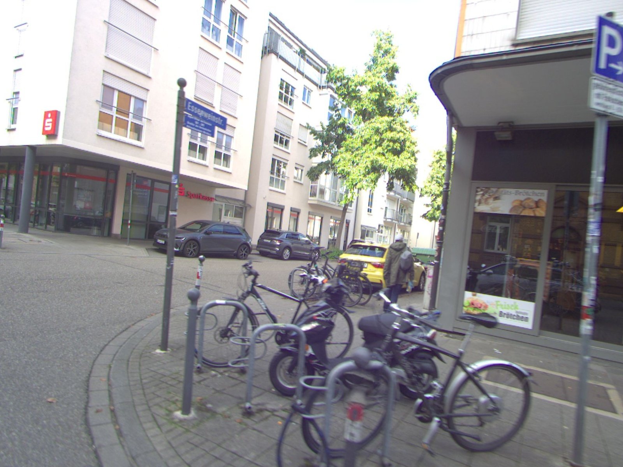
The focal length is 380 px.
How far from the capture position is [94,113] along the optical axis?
1440cm

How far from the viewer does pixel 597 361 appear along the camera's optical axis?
5.27m

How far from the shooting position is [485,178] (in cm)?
626

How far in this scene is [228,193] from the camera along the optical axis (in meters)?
24.0

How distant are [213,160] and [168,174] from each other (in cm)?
226

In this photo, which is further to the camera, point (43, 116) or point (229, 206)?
point (229, 206)

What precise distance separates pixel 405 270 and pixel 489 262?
61.0 inches

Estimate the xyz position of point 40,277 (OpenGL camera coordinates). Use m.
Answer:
(-5.32, -0.85, -7.84)

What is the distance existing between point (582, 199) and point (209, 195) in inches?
711

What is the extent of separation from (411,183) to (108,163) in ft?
55.3

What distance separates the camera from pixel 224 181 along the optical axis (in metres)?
19.8

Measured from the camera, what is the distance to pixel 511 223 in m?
6.23

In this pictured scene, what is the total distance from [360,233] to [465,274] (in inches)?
1197

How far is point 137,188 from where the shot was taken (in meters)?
19.0

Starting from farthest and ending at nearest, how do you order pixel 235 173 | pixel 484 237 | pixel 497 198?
pixel 235 173 → pixel 484 237 → pixel 497 198

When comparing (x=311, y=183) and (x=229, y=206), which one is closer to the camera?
(x=229, y=206)

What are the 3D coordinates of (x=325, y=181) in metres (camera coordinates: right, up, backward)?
(1.15, 3.91, -30.19)

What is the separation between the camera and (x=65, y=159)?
17105mm

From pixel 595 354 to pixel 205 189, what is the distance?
19904 mm

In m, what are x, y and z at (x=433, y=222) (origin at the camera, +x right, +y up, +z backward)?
(17.68, 1.53, -54.65)

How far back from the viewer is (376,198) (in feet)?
128

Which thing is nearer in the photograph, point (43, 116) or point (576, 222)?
point (576, 222)

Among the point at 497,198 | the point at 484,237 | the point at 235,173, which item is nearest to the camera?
the point at 497,198
